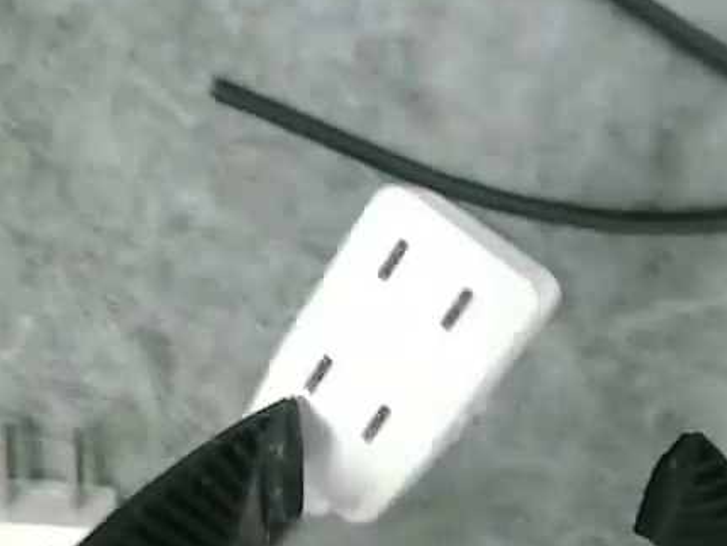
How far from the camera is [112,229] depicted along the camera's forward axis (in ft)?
0.416

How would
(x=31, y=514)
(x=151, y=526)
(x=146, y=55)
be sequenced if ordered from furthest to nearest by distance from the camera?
(x=31, y=514), (x=146, y=55), (x=151, y=526)

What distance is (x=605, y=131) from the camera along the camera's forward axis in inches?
4.83

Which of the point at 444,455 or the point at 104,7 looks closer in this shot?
the point at 104,7

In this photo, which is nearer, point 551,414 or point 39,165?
point 39,165

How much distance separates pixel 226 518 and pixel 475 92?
7.3cm

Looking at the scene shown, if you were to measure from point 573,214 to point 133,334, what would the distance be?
0.257 feet

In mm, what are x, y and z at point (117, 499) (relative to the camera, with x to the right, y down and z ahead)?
(-48, 44, 147)

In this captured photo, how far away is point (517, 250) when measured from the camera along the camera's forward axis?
129mm

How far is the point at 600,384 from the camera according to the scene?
0.141 metres

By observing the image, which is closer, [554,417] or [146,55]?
[146,55]

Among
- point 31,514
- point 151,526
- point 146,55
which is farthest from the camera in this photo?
point 31,514

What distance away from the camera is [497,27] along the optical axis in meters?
0.116

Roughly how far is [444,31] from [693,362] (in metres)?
0.075

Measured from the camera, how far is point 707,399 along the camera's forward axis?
0.143 metres

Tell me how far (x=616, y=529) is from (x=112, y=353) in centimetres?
10.5

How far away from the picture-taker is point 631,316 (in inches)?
5.33

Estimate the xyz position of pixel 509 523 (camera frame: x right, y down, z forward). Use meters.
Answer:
(0.030, 0.051, 0.153)

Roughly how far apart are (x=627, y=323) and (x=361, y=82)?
63 millimetres

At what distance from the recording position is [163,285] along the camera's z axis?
0.131 metres

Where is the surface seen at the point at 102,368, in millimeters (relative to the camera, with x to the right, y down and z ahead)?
(-47, 17, 137)

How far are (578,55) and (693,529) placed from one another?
7.0cm

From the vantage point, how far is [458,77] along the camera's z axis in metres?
0.119
